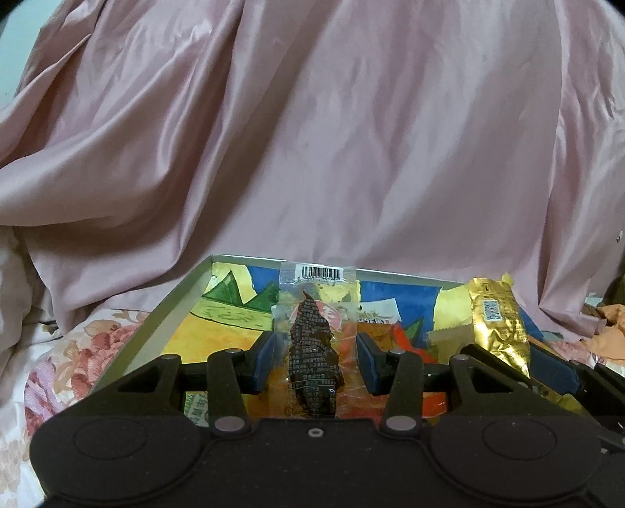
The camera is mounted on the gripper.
[request] What's the camera's distance to the smooth pink satin sheet located at 312,136 (inches)?
[reply] 14.3 inches
[request] What's the camera's distance to the surface at 384,156 (inches)?
[reply] 13.6 inches
[request] What's the camera's distance to the surface at 219,338 (inches)?
[reply] 9.4 inches
[request] What's the camera's distance to the surface at 364,125 (inches)?
[reply] 13.6 inches
[request] What's the camera's distance to the surface at 110,196 (inches)?
[reply] 8.7 inches
[request] What's the camera's distance to the surface at 314,116 (inches)?
[reply] 14.0 inches
[request] what is the distance from camera to the surface at 69,278 minus the distance to the surface at 363,429
(Unit: inches)
[reply] 6.8 inches
[request] How much distance lies between the surface at 219,338 and the surface at 69,278, point to point (inches)?
[reply] 7.4 inches
